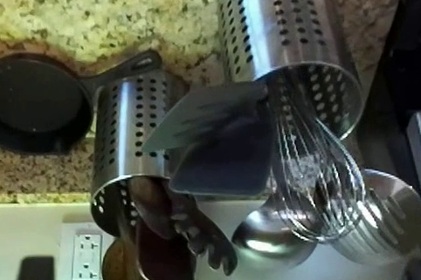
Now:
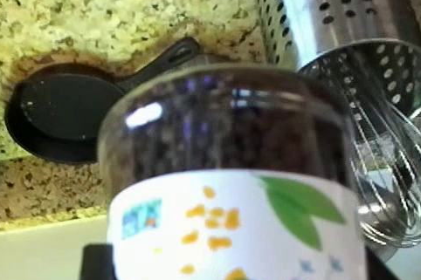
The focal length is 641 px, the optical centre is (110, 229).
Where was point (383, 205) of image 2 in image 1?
[305, 213]
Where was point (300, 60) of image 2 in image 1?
[257, 72]
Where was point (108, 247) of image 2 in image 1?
moved
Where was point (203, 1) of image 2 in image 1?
[171, 21]
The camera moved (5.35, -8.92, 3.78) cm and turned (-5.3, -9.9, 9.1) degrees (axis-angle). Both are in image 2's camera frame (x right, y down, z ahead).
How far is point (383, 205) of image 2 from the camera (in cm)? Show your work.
In image 1: (305, 213)
Lens distortion: small
Corrected for the turn = (305, 213) rotated by (5.3, 9.9, -9.1) degrees = (426, 108)
Shift in y = 108 - 205 = -97 px
Pixels from centre = 108 - 229 = -121 px
Depth = (focal length × move down - pixels from centre × move ahead) / shift = (641 × (-8.92) - (-121) × 3.78) / (-97) = (-5717.72 - (-457.38)) / (-97) = -5260.34 / (-97) = 54.2 cm
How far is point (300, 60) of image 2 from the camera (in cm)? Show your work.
In image 1: (257, 72)
Lens distortion: small
Corrected for the turn = (257, 72) rotated by (5.3, 9.9, -9.1) degrees = (351, -36)
Shift in y = -36 - 60 = -96 px
Pixels from centre = -36 - 229 = -265 px
Depth = (focal length × move down - pixels from centre × move ahead) / shift = (641 × (-8.92) - (-265) × 3.78) / (-96) = (-5717.72 - (-1001.7)) / (-96) = -4716.02 / (-96) = 49.1 cm
